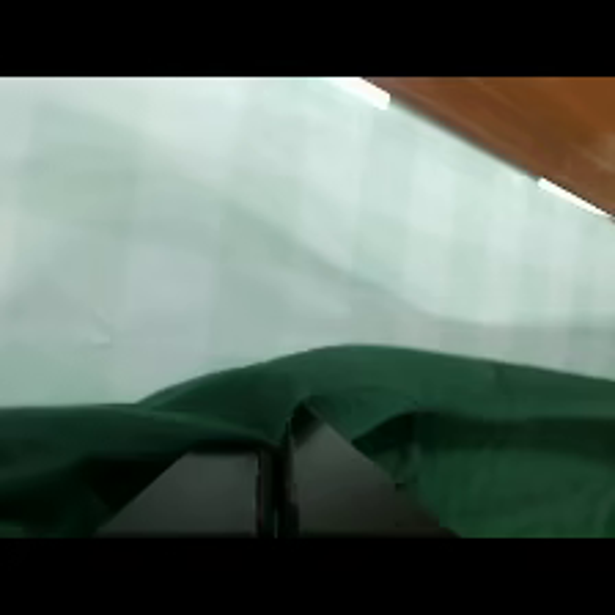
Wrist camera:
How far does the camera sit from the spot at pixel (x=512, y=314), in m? 0.41 meters.
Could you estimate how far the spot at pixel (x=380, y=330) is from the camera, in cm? 33 centimeters.
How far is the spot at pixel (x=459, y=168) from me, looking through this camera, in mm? 371 millimeters.
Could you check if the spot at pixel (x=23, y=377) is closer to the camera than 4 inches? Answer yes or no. No.
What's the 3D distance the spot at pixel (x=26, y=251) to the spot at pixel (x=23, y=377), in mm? 41 millimeters.
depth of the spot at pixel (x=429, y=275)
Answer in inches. 14 inches.
